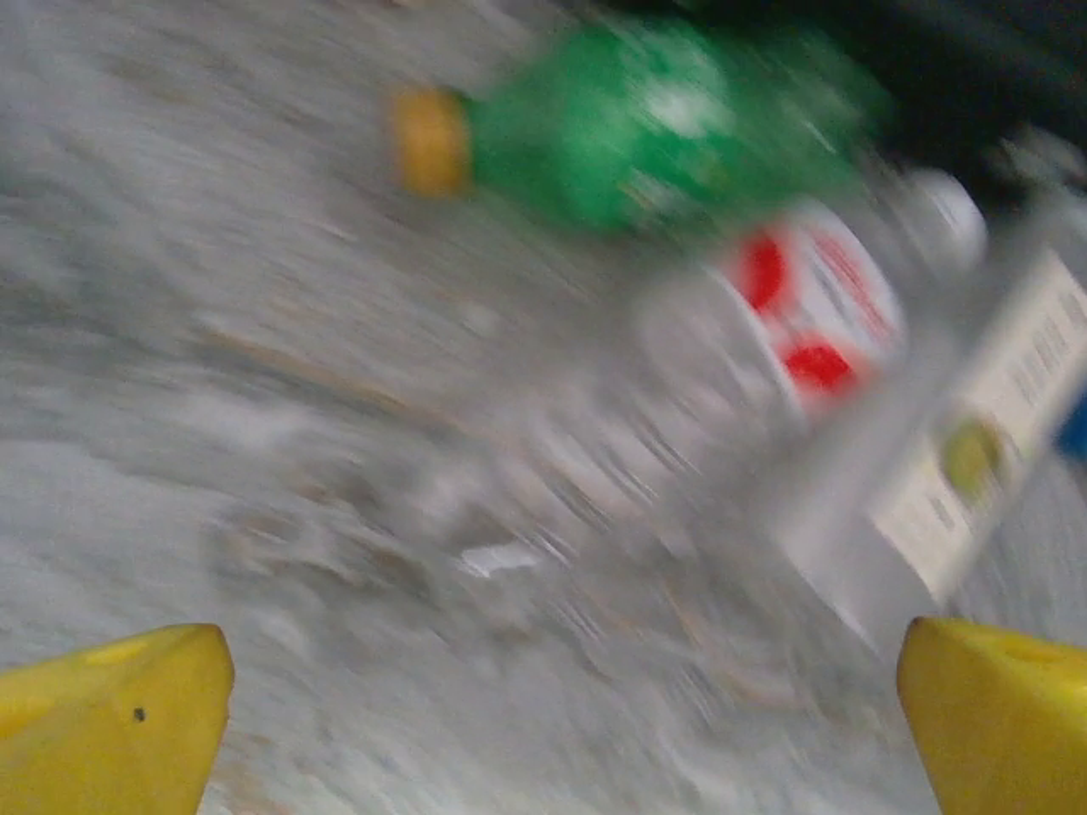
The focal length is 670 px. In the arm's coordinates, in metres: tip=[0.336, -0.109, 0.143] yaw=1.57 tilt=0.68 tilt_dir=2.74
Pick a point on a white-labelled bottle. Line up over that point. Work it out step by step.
White-labelled bottle: at (977, 450)
Where the gripper would land: (443, 584)
Offset right in the image ≈ 0.156 m
Offset up in the image ≈ 0.041 m
Image right, in the arm's axes = (cos(yaw), sin(yaw)) = (cos(1.57), sin(1.57)) = (0.001, 1.000)
Image up, in the arm's axes = (-sin(yaw), cos(yaw)) = (-1.000, 0.001)
Move = offset right × image right + offset up × image up = 0.156 × (0.001, 1.000) + 0.041 × (-1.000, 0.001) = (-0.041, 0.156) m
Goal = tip + move = (0.336, -0.109) + (-0.041, 0.156) = (0.295, 0.047) m
Distance to move = √((-0.041)² + 0.156²) = 0.161 m
Lined up already (within 0.02 m)? 0.161 ≥ 0.02, so no
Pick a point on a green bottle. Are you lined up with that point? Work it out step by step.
Green bottle: at (663, 119)
Where the gripper would land: (443, 584)
Offset right in the image ≈ 0.050 m
Offset up in the image ≈ 0.132 m
Image right, in the arm's axes = (cos(yaw), sin(yaw)) = (cos(1.57), sin(1.57)) = (0.001, 1.000)
Image up, in the arm's axes = (-sin(yaw), cos(yaw)) = (-1.000, 0.001)
Move = offset right × image right + offset up × image up = 0.050 × (0.001, 1.000) + 0.132 × (-1.000, 0.001) = (-0.132, 0.050) m
Goal = tip + move = (0.336, -0.109) + (-0.132, 0.050) = (0.204, -0.059) m
Distance to move = √((-0.132)² + 0.050²) = 0.141 m
Lined up (within 0.02 m)? 0.141 ≥ 0.02, so no
